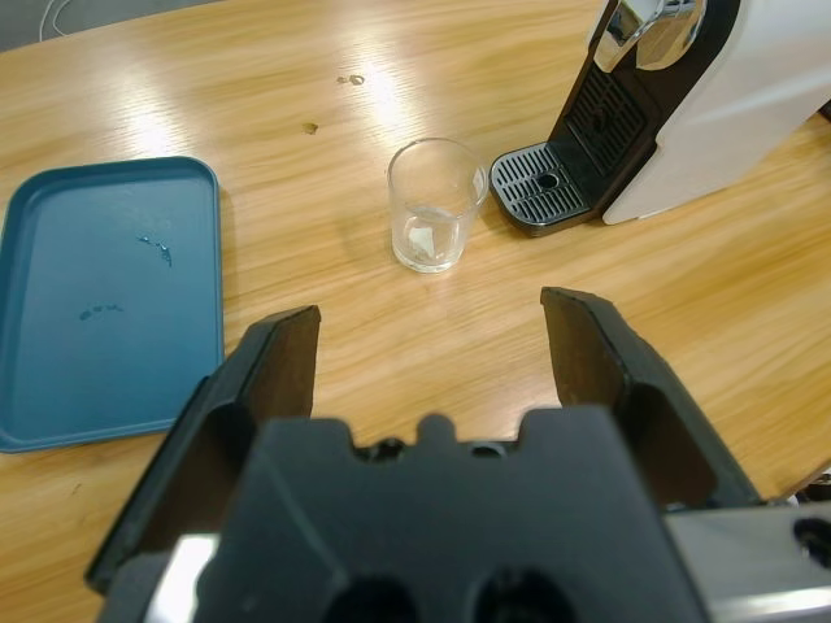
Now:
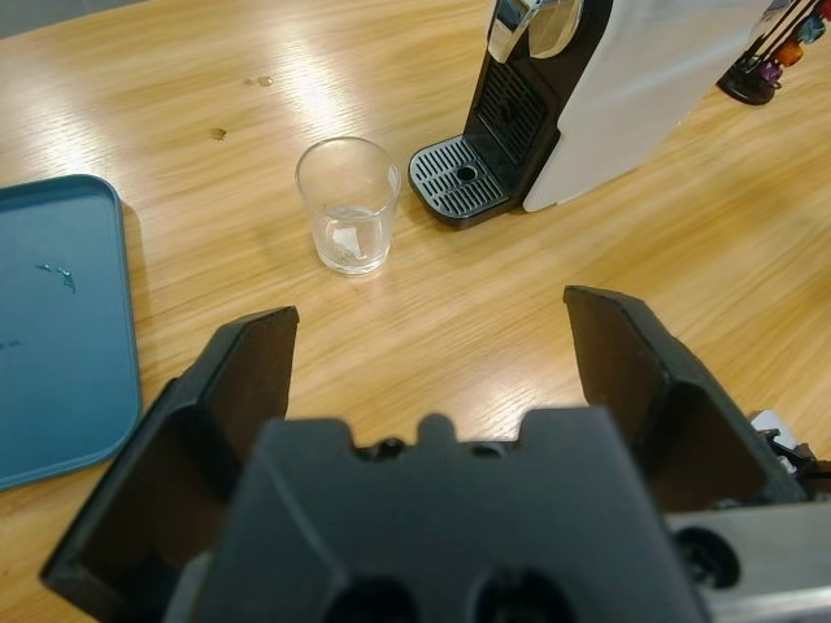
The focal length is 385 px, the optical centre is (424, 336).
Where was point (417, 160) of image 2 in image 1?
[499, 164]
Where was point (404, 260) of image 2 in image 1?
[476, 263]
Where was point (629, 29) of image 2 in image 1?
[746, 47]
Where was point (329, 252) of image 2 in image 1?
[404, 249]
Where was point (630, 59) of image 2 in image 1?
[742, 77]
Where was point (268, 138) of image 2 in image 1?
[355, 135]
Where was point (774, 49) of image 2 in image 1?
out of view
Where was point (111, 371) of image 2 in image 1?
[198, 343]
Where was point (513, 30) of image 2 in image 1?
[623, 42]
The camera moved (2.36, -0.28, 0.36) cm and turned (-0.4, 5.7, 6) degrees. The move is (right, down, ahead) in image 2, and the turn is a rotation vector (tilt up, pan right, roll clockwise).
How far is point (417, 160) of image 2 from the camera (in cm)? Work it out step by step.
In image 1: (499, 164)
Lens distortion: small
With the camera's turn undone = (499, 164) rotated by (0.4, -5.7, -6) degrees = (442, 158)
Disparity in x = 442 - 417 = 25 px
Pixels from centre = 442 - 424 = 18 px
Depth = (focal length * move right - pixels from centre * move ahead) / disparity = (385 * 2.36 - 18 * 0.36) / 25 = (908.6 - 6.48) / 25 = 902.12 / 25 = 36.1 cm
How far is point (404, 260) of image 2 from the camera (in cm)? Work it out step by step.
In image 1: (476, 263)
Lens distortion: small
With the camera's turn undone = (476, 263) rotated by (0.4, -5.7, -6) degrees = (430, 258)
Disparity in x = 430 - 404 = 26 px
Pixels from centre = 430 - 424 = 6 px
Depth = (focal length * move right - pixels from centre * move ahead) / disparity = (385 * 2.36 - 6 * 0.36) / 26 = (908.6 - 2.16) / 26 = 906.44 / 26 = 34.9 cm
